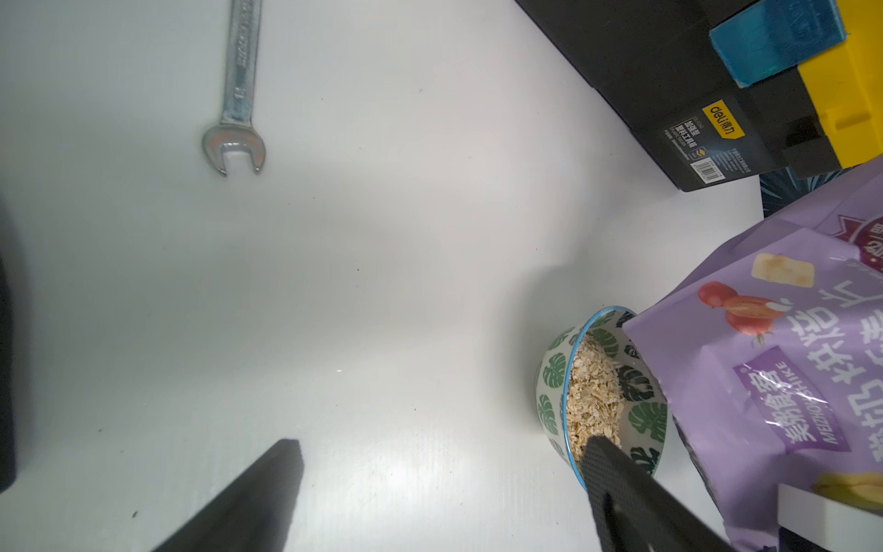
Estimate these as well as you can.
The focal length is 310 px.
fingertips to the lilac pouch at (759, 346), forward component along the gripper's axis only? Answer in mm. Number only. 70
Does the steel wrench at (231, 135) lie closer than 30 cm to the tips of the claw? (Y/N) Y
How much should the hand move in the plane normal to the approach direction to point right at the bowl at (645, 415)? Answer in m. right by 0.160, down by 0.113
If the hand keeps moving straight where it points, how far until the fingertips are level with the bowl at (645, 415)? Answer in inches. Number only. 4.2
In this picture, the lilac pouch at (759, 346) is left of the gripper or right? right
